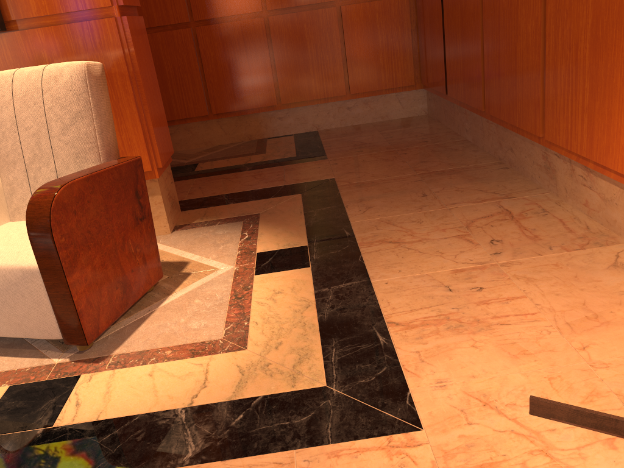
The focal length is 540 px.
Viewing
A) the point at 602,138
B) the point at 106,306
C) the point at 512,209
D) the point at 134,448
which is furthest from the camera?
the point at 512,209

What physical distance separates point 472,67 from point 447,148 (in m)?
0.59

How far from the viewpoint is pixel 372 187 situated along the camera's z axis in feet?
10.6

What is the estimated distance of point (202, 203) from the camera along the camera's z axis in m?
3.39

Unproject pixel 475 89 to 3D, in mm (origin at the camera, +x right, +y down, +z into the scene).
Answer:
(1058, -796, 3491)

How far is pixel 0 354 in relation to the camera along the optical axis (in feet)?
6.50

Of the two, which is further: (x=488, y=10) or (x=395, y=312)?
(x=488, y=10)

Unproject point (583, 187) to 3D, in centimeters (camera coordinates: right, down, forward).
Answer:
(122, -11, 243)

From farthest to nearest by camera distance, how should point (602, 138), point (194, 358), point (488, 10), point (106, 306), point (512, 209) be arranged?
point (488, 10) > point (512, 209) > point (602, 138) > point (106, 306) > point (194, 358)

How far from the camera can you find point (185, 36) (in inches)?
182

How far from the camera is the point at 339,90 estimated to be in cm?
486

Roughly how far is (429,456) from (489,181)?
205cm

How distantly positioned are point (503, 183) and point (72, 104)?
219 centimetres

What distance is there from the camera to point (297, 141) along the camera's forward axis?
15.4ft

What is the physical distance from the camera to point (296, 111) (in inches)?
195

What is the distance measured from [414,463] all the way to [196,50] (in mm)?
4165

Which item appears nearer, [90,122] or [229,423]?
[229,423]

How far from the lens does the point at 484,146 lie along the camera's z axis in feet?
11.9

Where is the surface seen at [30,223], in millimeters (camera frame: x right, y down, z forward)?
(-912, 35, 1751)

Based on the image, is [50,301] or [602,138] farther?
[602,138]

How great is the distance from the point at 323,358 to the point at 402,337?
266 mm

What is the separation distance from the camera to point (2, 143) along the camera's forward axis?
7.21ft

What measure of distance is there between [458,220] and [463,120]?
165 centimetres
